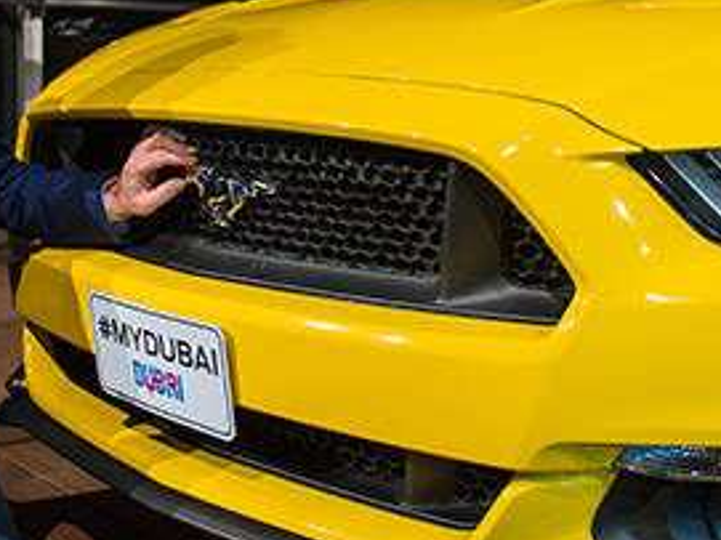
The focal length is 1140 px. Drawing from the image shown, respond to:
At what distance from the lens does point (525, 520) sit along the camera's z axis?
1178 millimetres

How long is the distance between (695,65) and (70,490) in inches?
55.5

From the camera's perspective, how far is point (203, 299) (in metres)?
1.34

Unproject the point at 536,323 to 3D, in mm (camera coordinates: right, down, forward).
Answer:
(176, 52, 1176)

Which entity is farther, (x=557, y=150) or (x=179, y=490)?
(x=179, y=490)

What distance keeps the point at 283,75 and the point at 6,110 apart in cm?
350

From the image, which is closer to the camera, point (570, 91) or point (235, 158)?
point (570, 91)

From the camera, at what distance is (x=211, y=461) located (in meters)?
1.44

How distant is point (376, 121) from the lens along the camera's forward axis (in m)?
1.24

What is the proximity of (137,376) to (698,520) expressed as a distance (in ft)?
2.24

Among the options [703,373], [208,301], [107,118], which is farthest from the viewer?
[107,118]

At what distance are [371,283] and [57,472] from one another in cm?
113

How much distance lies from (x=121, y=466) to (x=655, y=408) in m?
0.72

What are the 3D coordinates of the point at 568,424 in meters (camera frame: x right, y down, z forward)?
(0.20, 0.15, 1.12)

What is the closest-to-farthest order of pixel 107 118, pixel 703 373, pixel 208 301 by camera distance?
pixel 703 373
pixel 208 301
pixel 107 118

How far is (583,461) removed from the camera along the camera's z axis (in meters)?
1.15

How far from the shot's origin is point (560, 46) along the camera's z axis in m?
1.32

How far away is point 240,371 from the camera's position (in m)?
1.30

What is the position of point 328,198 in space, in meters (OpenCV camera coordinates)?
(-0.04, -0.09, 1.38)

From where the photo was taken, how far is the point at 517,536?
1184 millimetres

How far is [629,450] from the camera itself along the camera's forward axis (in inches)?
45.2

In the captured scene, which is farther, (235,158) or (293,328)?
(235,158)

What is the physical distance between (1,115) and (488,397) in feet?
13.2
